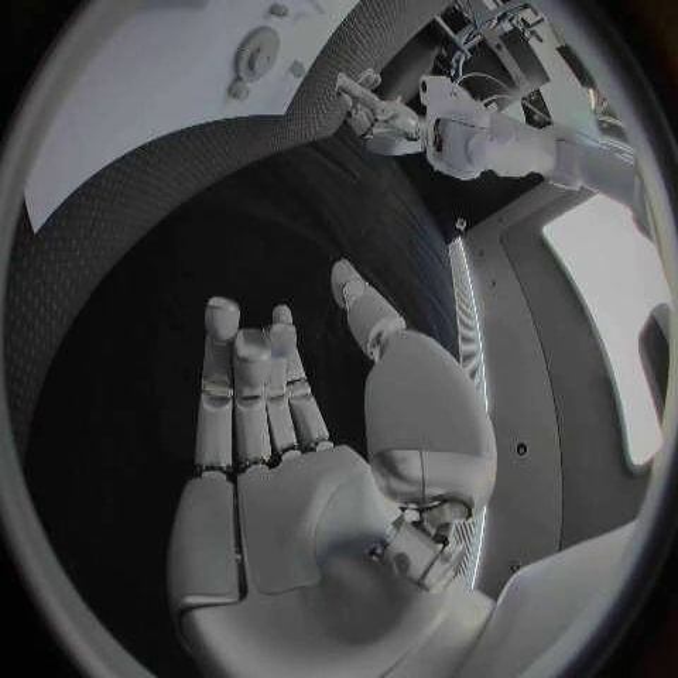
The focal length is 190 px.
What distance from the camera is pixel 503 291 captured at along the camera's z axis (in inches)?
67.88

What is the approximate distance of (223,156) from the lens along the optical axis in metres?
0.217

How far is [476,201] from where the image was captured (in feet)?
7.105

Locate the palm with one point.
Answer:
(297, 482)

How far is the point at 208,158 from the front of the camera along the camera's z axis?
19.1cm

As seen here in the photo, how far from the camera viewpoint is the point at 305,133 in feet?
1.311

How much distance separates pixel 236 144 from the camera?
22.3cm

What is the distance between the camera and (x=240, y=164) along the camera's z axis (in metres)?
0.276

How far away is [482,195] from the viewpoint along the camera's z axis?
6.759 ft
